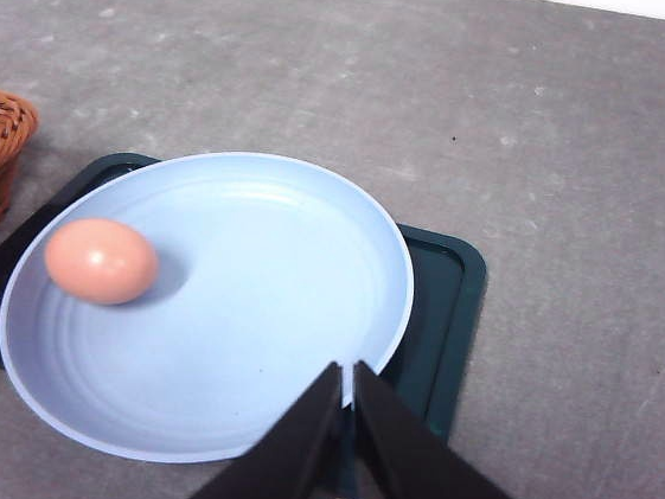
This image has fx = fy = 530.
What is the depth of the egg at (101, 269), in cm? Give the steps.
Actual size ≈ 4.4 cm
Edge pixels: (101, 218), (101, 304)
Size in the image = 304 − 218 = 86 px
Distance = focal length × actual size ÷ size in the image = 530 × 4.4 ÷ 86 = 27.1 cm
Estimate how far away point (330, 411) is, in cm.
9.6
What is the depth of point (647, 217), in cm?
35.4
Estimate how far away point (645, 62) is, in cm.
49.8
